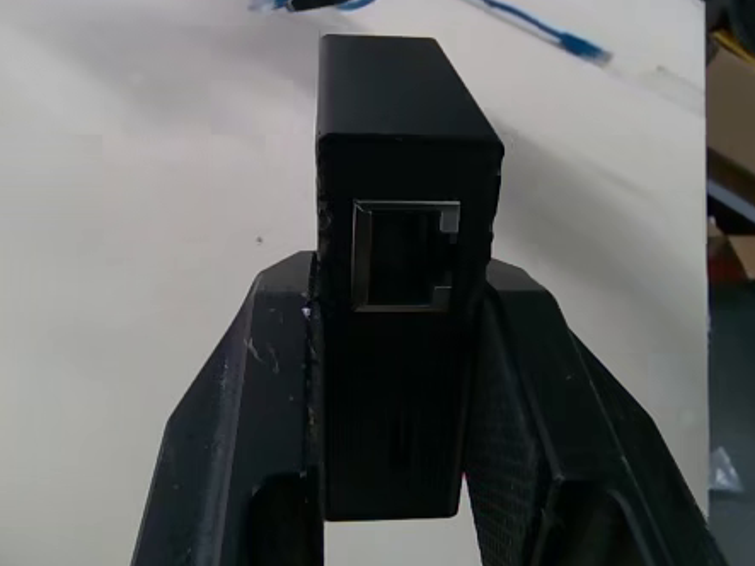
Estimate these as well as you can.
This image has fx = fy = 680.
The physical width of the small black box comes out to 0.8 in.
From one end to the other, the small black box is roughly 2.7 in.
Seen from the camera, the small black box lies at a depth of 2.9 in.
